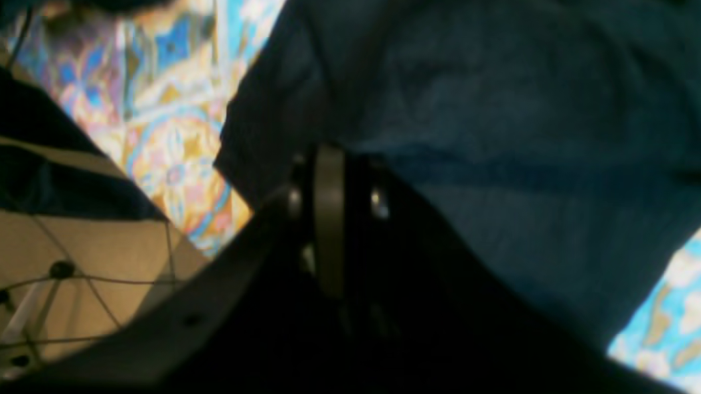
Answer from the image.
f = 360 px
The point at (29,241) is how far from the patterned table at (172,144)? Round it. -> 176 cm
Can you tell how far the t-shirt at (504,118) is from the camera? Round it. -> 17 cm
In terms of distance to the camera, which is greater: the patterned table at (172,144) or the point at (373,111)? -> the patterned table at (172,144)
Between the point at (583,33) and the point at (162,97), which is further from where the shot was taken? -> the point at (162,97)
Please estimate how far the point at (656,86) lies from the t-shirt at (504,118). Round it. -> 6 cm
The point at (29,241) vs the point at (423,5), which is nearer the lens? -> the point at (423,5)
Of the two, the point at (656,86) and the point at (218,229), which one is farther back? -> the point at (218,229)
